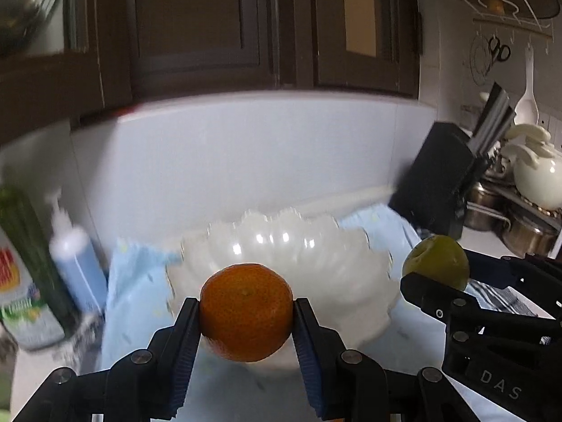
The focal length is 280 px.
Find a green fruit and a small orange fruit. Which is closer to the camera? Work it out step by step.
Green fruit: at (437, 258), depth: about 13.6 cm
Small orange fruit: at (245, 305), depth: about 10.6 cm
Comparison: 10.6 < 13.6
Closer: small orange fruit
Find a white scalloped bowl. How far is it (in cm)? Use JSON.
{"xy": [330, 264], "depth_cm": 39.6}
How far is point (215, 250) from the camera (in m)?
0.405
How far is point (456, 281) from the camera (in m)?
0.130
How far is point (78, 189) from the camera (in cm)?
32.4
